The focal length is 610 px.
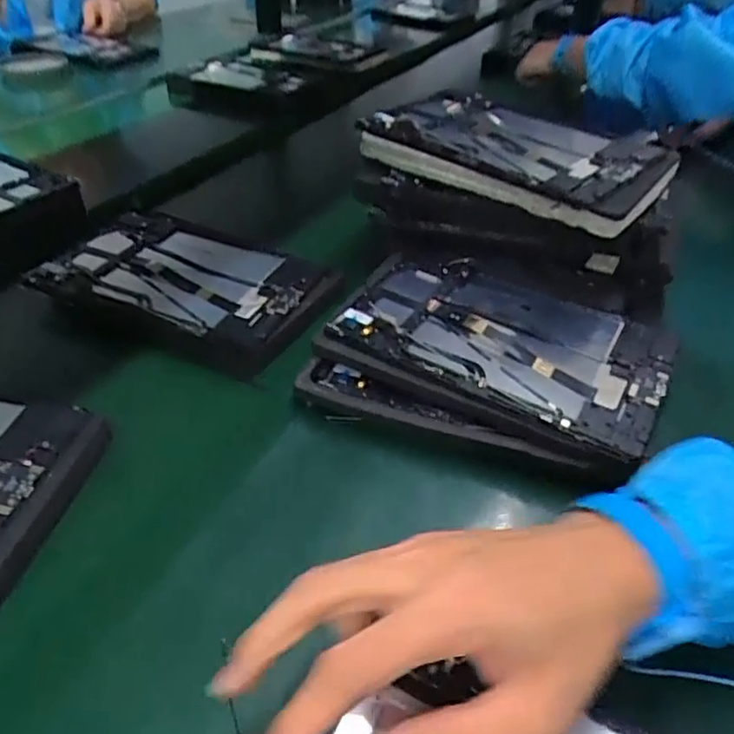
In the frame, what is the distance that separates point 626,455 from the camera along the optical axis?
0.388 meters

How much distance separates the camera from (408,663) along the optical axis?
234 mm

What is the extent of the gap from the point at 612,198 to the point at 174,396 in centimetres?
37.0

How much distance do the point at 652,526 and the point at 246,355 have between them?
329 millimetres

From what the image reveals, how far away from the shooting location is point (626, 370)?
0.445 m

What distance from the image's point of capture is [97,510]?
1.248ft

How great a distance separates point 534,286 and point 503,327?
77mm

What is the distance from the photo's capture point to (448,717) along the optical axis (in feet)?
0.802

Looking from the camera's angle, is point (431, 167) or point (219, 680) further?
point (431, 167)

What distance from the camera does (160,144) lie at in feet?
3.628

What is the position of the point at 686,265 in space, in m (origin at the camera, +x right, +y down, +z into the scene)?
(0.415, -0.131, 0.794)

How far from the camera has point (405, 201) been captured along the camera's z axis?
53.8cm

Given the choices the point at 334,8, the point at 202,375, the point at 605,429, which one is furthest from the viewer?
the point at 334,8

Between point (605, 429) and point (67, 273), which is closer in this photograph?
point (605, 429)

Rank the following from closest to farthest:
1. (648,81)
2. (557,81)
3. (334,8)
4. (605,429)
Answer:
(605,429)
(648,81)
(557,81)
(334,8)

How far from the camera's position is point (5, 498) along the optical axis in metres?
0.367

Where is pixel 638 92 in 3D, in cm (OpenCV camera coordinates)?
(36.3, -36.8, 81.9)

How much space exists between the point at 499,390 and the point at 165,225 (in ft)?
1.290

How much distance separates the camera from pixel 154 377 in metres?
0.487

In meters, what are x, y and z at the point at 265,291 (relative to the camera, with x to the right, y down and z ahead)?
(-0.091, -0.067, 0.548)

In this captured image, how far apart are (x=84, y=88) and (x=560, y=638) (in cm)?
121.0

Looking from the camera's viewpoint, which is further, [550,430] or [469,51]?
[469,51]

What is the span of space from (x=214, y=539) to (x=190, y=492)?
0.042 m
